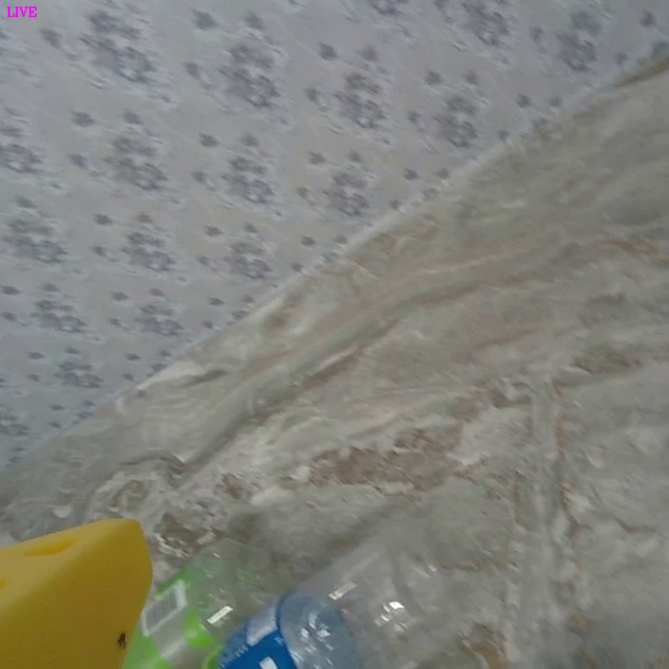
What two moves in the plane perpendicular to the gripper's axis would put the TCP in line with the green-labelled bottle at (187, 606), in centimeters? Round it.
left 13cm, down 21cm
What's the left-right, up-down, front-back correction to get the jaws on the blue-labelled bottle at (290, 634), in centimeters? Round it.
left 6cm, down 18cm, forward 11cm
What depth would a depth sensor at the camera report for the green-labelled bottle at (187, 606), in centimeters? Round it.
32cm
